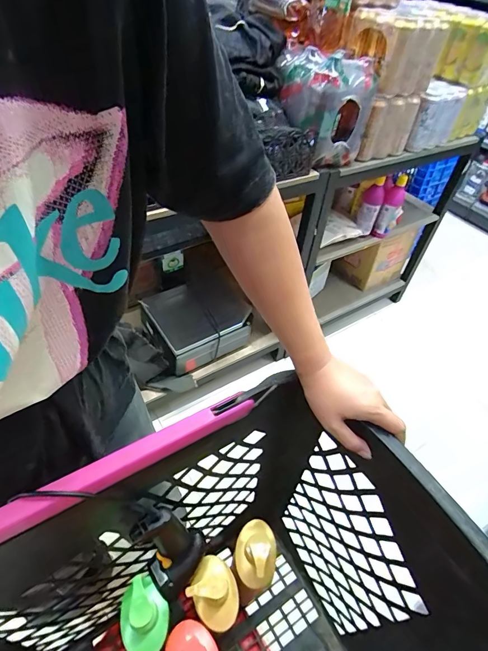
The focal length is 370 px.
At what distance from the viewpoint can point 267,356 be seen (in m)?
1.583

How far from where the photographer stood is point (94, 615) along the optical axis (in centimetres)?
57.4

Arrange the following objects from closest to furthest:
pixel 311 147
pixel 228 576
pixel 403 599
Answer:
pixel 403 599 < pixel 228 576 < pixel 311 147

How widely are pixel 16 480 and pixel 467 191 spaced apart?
9.375ft

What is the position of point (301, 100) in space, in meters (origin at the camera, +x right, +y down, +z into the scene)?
(0.146, -0.568, 0.932)

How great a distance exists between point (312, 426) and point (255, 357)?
1.059 meters

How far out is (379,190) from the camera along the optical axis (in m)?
1.278

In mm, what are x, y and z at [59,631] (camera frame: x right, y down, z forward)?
(-266, 441, 532)

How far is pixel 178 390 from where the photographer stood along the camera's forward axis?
1.309 metres

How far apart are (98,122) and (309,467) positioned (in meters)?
0.519

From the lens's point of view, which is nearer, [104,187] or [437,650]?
[104,187]

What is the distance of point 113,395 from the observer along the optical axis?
535 millimetres

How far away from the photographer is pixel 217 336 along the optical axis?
129.9 cm

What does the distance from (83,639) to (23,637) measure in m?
0.185

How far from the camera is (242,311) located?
1.658m

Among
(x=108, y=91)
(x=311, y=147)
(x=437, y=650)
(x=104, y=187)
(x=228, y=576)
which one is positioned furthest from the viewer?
(x=311, y=147)

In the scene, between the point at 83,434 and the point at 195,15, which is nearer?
the point at 195,15

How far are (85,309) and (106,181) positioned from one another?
4.34 inches

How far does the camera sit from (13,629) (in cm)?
44.8

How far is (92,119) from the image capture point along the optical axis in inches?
9.34

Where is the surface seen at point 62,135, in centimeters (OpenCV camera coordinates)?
(-11.7, -12.2, 23.8)

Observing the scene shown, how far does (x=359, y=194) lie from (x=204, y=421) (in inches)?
47.62

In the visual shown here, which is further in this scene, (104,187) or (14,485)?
(14,485)
